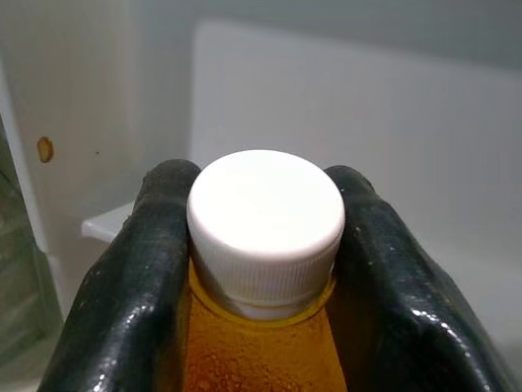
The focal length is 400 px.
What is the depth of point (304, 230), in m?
0.066
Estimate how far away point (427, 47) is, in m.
0.157
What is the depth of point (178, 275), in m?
0.061
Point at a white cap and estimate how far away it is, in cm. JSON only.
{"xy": [266, 214], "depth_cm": 6.8}
